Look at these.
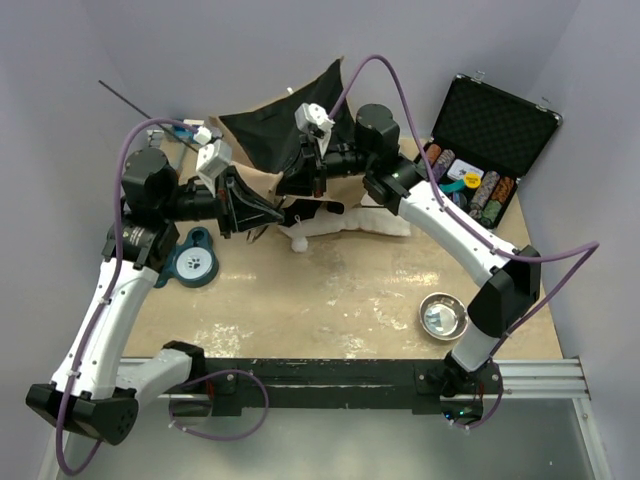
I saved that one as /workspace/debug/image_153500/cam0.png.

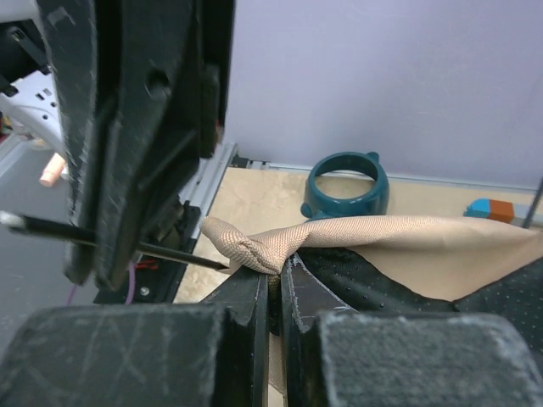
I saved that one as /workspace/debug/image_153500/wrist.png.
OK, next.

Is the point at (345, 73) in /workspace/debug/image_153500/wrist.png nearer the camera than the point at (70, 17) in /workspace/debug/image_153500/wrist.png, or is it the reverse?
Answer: point at (70, 17) in /workspace/debug/image_153500/wrist.png
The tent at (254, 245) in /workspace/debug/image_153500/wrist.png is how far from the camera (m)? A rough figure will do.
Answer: 0.11
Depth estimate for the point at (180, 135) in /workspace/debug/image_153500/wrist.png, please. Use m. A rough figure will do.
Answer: 0.15
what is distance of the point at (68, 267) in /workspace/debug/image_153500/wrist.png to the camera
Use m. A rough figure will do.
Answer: 0.12
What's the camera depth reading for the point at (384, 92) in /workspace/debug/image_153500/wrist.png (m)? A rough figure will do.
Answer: 0.60
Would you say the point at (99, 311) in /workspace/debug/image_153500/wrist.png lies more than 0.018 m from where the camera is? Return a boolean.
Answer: true
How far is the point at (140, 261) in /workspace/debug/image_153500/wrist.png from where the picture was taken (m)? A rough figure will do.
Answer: 0.58
